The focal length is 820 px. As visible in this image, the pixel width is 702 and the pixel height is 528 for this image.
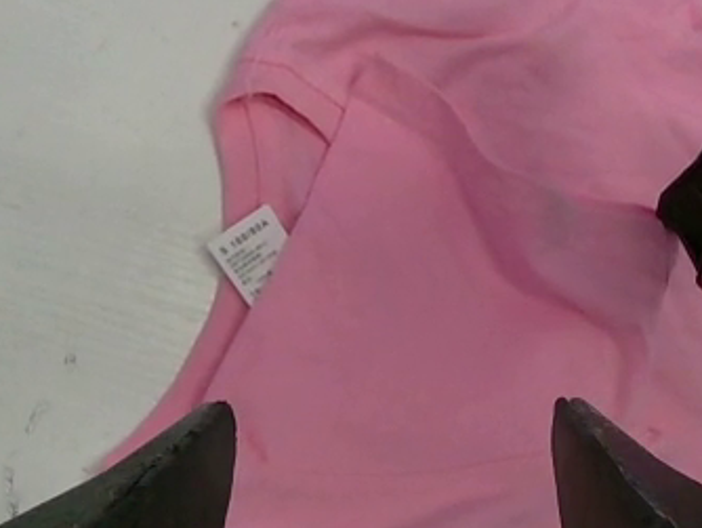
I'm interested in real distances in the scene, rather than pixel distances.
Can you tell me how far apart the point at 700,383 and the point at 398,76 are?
222 mm

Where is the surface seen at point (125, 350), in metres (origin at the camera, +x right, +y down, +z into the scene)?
(-0.084, 0.032, 0.317)

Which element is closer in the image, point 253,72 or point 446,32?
point 253,72

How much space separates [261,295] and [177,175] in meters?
0.058

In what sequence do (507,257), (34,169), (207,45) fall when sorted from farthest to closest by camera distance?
(507,257) → (207,45) → (34,169)

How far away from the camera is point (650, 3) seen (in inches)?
17.33

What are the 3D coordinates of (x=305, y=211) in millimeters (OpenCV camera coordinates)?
(-18, -22, 348)

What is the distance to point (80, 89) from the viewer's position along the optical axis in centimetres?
32.7

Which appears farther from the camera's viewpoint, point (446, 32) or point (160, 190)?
point (446, 32)

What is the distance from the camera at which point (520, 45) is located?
0.403m

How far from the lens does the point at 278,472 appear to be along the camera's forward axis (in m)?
0.329

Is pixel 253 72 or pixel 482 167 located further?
pixel 482 167

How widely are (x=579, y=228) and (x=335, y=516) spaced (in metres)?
0.180

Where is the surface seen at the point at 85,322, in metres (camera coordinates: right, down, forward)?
(-0.097, 0.022, 0.314)

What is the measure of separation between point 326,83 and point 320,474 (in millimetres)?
166

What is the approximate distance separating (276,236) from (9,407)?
0.381ft

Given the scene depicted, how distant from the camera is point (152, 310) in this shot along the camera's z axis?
12.72 inches

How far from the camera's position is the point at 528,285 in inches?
14.99

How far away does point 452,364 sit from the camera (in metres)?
0.362

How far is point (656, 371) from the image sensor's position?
1.318 feet

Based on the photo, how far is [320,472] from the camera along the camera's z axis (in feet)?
1.097

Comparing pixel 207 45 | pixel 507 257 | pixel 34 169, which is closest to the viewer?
pixel 34 169
